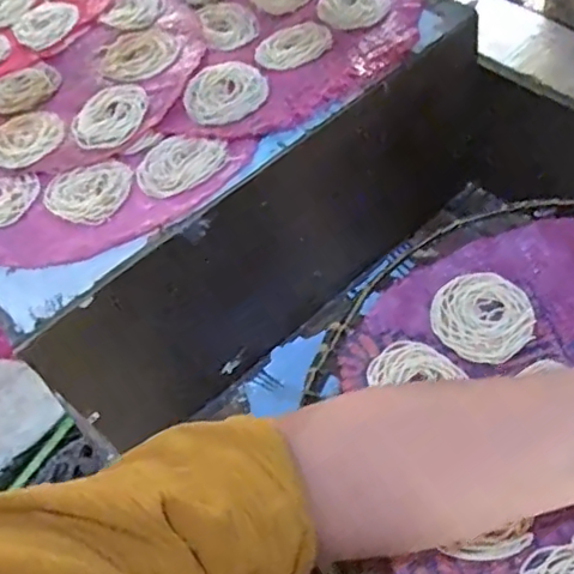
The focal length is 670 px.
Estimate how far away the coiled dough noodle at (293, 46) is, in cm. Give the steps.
Endpoints: (254, 59), (331, 34)
Physical size ≈ 7.9 cm
Size in the image = √((331 - 254)² + (59 - 34)²) = 81 px
Distance from the camera = focal length · physical size / size in the image = 670 · 7.9 / 81 = 65.3 cm
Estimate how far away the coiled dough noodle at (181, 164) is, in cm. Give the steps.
Endpoints: (136, 181), (226, 144)
Physical size ≈ 8.4 cm
Size in the image = √((226 - 136)² + (181 - 144)²) = 97 px
Distance from the camera = focal length · physical size / size in the image = 670 · 8.4 / 97 = 58.0 cm
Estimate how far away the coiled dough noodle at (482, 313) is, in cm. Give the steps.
Endpoints: (429, 319), (536, 319)
Physical size ≈ 7.9 cm
Size in the image = 536 - 429 = 107 px
Distance from the camera = focal length · physical size / size in the image = 670 · 7.9 / 107 = 49.5 cm
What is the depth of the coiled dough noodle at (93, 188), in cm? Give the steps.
Endpoints: (43, 203), (133, 179)
Physical size ≈ 7.9 cm
Size in the image = √((133 - 43)² + (203 - 179)²) = 93 px
Distance from the camera = focal length · physical size / size in the image = 670 · 7.9 / 93 = 56.9 cm
